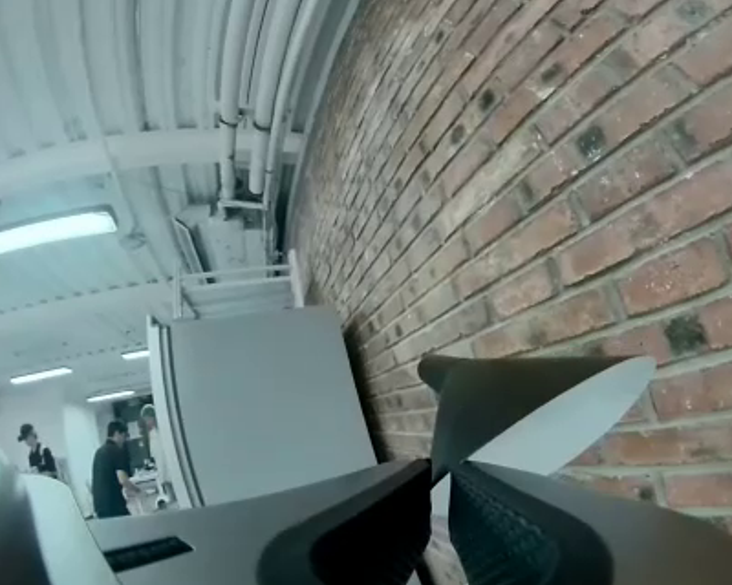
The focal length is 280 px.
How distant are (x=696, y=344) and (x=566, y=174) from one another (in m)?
0.237

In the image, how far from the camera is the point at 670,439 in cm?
14.3

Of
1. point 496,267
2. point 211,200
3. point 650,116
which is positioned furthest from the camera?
point 211,200

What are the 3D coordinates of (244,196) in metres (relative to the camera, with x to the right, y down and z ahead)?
(-0.775, -0.597, 1.748)

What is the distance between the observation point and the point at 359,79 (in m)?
0.804

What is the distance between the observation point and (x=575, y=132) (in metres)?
0.239

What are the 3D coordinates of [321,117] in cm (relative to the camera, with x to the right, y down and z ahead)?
(-23.6, -78.8, 121.0)

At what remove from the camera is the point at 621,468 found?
190 millimetres

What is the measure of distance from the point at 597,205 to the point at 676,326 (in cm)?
15.4

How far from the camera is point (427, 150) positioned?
507mm

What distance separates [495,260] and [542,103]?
22.8 cm

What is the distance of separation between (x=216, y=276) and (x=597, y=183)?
4.846ft

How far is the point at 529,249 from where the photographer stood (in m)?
0.314

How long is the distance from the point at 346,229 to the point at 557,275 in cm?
74.6

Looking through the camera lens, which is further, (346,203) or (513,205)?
(346,203)

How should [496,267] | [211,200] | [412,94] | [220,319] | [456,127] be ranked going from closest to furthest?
[496,267] → [456,127] → [412,94] → [220,319] → [211,200]

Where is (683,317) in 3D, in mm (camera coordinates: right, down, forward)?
(285, 15, 145)

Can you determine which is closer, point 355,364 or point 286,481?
point 286,481

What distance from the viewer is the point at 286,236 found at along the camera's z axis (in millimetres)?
2197

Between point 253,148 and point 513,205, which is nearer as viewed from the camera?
point 513,205

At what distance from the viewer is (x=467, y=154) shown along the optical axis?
0.410m

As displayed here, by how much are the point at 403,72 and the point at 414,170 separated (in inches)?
10.50

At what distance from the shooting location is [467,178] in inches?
16.30
